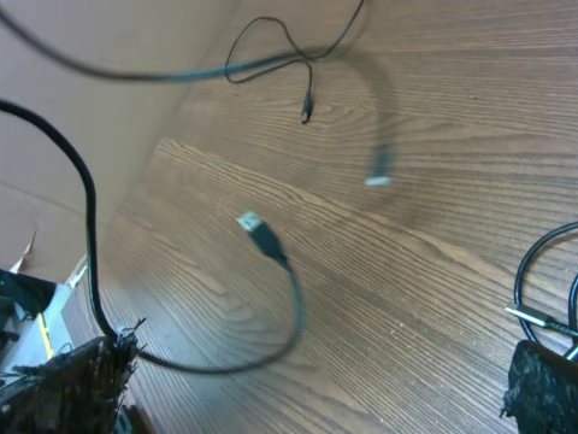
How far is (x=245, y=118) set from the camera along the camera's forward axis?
671mm

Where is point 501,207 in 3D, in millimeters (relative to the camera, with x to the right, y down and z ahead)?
(183, -8, 321)

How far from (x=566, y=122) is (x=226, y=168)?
474 mm

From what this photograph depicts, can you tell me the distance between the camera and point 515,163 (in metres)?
0.327

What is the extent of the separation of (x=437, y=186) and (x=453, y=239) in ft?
0.194

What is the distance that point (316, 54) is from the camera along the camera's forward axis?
1.988 ft

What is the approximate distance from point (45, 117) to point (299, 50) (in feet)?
1.579

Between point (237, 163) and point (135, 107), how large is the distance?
34.4cm

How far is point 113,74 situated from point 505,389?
82.7 centimetres

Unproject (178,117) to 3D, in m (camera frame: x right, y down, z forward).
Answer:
(-0.234, -0.213, 0.857)

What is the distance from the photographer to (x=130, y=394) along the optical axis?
1.892 feet

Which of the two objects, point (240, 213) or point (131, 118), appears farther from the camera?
point (131, 118)

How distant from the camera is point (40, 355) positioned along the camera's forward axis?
9.415ft

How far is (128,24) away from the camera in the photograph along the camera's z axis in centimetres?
78.2

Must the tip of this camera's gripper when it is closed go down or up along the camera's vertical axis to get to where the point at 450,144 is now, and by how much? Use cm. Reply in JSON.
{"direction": "up", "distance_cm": 10.8}

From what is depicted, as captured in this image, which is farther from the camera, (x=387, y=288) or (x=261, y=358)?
(x=261, y=358)

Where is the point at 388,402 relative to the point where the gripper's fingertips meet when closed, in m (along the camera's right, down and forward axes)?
(0.076, 0.122, 0.229)

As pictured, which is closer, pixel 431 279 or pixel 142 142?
pixel 431 279

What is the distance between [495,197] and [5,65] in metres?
0.786

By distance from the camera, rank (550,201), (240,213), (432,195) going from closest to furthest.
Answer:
(550,201) → (432,195) → (240,213)

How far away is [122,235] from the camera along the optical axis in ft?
2.655

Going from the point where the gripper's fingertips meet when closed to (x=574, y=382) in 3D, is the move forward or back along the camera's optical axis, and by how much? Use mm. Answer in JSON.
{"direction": "back", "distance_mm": 26}

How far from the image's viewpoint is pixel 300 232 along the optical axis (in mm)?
473

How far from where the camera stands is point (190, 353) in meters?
0.522

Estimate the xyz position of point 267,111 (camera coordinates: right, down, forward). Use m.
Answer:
(-0.033, -0.169, 0.630)

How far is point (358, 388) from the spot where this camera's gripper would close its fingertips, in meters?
0.285

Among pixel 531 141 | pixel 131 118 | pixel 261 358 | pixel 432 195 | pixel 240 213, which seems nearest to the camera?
pixel 531 141
